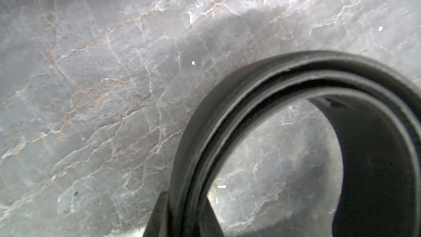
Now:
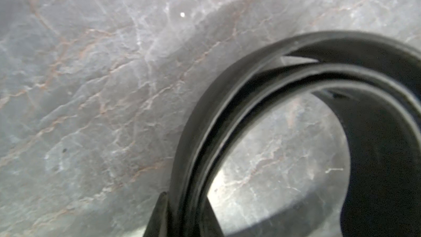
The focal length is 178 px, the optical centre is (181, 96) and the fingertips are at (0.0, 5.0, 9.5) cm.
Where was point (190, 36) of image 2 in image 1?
[200, 83]
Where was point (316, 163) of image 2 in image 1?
[319, 204]
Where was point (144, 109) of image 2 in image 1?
[153, 153]
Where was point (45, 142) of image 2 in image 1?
[57, 186]
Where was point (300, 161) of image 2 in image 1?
[304, 202]
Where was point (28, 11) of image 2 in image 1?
[47, 62]
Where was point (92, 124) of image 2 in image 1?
[104, 168]
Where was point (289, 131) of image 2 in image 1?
[293, 174]
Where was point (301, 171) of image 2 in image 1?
[305, 212]
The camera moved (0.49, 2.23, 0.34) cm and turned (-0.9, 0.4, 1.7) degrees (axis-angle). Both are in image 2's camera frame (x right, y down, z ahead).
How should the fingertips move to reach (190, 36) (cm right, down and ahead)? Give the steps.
Match in image 1: (200, 83)
Lens distortion: small
Without the rotation = (200, 83) rotated by (0.9, -0.4, -1.7) degrees = (198, 80)
Shift in y = 80 - 36 = 44 px
Pixels from centre = 80 - 96 = -16 px
Depth = (focal length × move down - pixels from centre × move ahead) / shift = (178 × 2.23 - (-16) × 0.34) / 44 = (396.94 - (-5.44)) / 44 = 402.38 / 44 = 9.1 cm
Right of the camera ≈ 0.4 cm
Down from the camera ≈ -2.9 cm
Offset = (right, down, depth) - fingertips = (0.4, -2.9, 9.1) - (0.0, 5.0, 9.5) = (0.4, -7.9, -0.4) cm
If I closed now, would that point be between the fingertips? no
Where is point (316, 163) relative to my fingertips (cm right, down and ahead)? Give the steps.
Match in image 1: (319, 204)
Lens distortion: small, but non-square pixels can throw off triangulation
Depth ≈ 12.0 cm
Right of the camera ≈ 9.1 cm
Down from the camera ≈ 4.3 cm
Offset = (right, down, depth) - fingertips = (9.1, 4.3, 12.0) - (0.0, 5.0, 9.5) = (9.1, -0.7, 2.5) cm
If I closed now, would that point be between the fingertips? no
